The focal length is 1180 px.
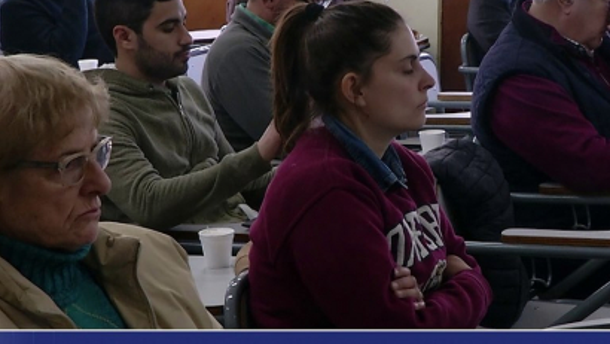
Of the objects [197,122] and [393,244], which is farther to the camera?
[197,122]

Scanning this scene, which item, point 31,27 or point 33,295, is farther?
point 31,27

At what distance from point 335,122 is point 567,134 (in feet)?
3.96

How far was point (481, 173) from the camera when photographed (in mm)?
2748

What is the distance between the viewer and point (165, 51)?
2981 millimetres

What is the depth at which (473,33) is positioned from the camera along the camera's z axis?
243 inches

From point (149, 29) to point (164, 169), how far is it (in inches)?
14.1

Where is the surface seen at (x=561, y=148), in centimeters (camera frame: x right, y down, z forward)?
(68, -6, 311)

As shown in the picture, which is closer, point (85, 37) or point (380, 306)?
point (380, 306)

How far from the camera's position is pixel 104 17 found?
306cm

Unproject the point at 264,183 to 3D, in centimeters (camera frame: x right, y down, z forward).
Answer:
(-11, 3, 317)

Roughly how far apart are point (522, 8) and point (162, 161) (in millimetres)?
1153

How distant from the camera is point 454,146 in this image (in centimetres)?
274

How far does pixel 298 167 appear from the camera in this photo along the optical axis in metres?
1.99

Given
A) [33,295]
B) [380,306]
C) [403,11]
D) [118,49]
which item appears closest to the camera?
[33,295]

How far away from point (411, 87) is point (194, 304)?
26.3 inches

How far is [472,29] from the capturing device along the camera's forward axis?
244 inches

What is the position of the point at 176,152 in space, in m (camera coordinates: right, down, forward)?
(-0.32, -0.05, 2.99)

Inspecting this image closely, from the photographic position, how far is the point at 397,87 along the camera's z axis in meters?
2.13

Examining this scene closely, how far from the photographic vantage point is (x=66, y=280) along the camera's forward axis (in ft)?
5.13

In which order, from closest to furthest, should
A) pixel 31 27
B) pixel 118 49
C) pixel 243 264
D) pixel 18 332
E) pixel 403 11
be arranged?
1. pixel 18 332
2. pixel 243 264
3. pixel 118 49
4. pixel 31 27
5. pixel 403 11

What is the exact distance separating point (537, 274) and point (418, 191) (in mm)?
1036

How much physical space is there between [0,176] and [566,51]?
212cm
